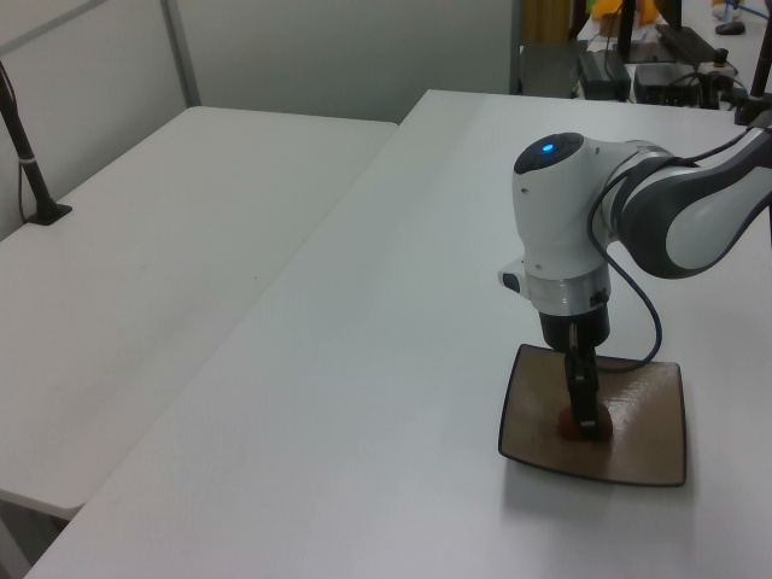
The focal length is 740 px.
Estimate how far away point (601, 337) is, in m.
0.81
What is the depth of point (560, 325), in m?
0.80
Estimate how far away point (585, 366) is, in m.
0.82
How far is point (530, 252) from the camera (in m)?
0.77
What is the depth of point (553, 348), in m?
0.83
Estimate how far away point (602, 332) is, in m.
0.81
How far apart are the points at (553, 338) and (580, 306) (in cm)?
6.0
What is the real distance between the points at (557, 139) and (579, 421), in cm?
31.3
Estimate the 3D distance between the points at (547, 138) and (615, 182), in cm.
8.2
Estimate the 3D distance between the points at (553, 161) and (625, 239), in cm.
10.1
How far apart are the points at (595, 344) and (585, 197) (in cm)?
17.9
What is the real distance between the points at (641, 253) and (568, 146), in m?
0.12
